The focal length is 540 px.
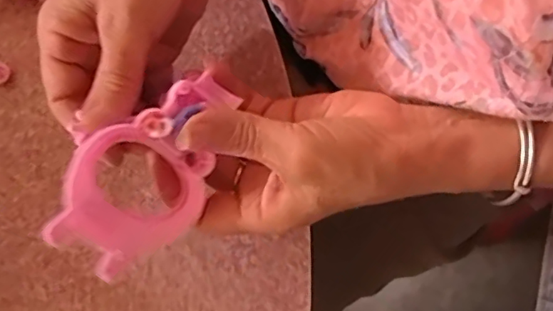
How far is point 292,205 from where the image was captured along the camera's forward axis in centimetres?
26.4

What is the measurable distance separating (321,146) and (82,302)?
17.8cm

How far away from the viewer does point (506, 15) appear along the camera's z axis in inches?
8.61

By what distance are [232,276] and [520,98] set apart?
0.606ft

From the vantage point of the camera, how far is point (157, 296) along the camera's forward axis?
32.2 centimetres

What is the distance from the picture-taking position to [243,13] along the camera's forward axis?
35.9 cm

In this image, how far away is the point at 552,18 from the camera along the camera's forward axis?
20.8cm

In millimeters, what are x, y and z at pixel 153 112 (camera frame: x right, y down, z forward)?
(-57, -21, 260)

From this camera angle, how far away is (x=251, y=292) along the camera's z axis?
317 mm

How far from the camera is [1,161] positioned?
0.354m

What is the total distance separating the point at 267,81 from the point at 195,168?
93mm

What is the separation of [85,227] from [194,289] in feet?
0.302

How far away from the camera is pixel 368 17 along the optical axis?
0.980ft

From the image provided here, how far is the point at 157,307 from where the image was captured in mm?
321

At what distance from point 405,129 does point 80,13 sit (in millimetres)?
168

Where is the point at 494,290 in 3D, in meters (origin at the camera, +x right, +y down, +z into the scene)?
(0.421, 0.259, 1.029)

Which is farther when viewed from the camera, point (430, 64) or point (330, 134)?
point (430, 64)

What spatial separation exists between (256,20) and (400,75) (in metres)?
0.109

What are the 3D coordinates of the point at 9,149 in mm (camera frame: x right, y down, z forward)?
(-166, -4, 355)
